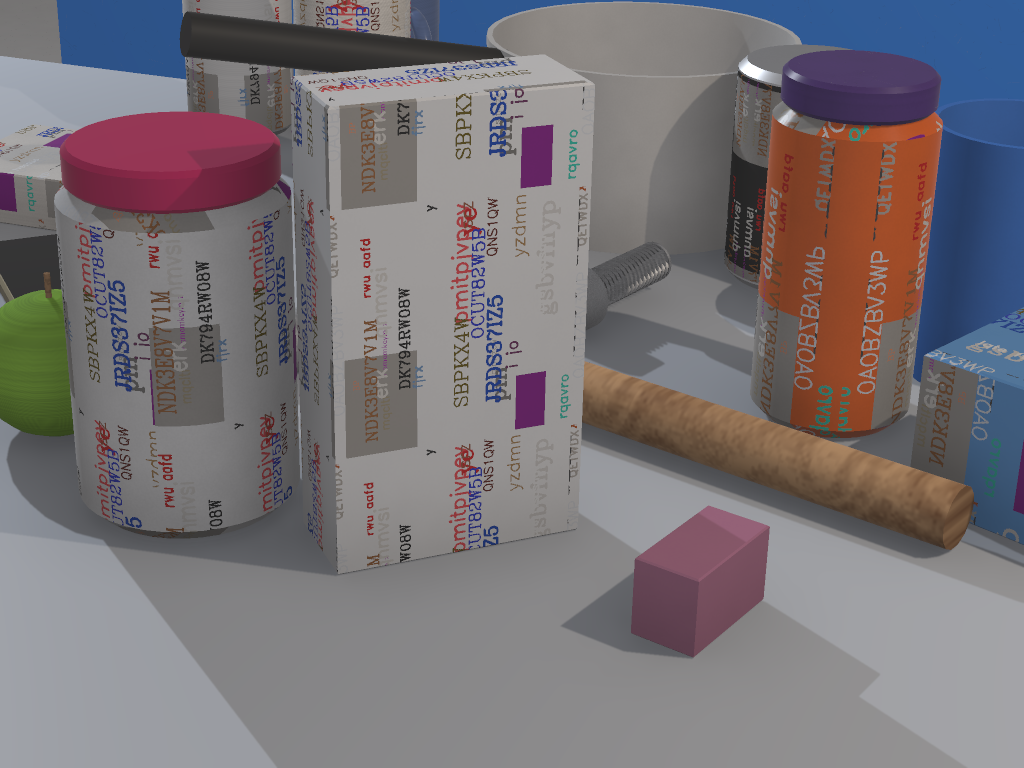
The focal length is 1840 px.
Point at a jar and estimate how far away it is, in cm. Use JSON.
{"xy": [845, 241], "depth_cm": 72.5}
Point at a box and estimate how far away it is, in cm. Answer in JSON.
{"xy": [440, 304], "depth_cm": 62.9}
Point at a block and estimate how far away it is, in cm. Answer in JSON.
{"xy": [699, 580], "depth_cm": 59.9}
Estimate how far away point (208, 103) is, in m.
1.123
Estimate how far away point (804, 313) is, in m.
0.743
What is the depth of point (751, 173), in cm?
89.7
